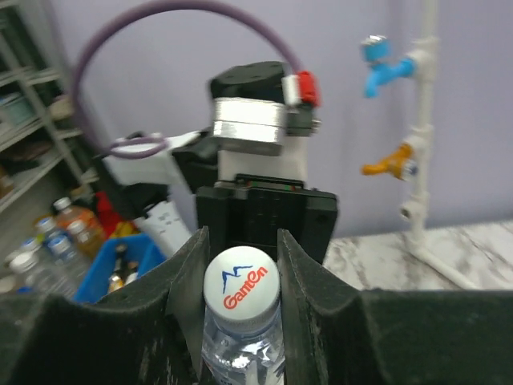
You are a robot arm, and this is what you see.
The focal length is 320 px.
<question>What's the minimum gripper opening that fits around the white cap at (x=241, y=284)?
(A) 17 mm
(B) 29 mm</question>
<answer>(B) 29 mm</answer>
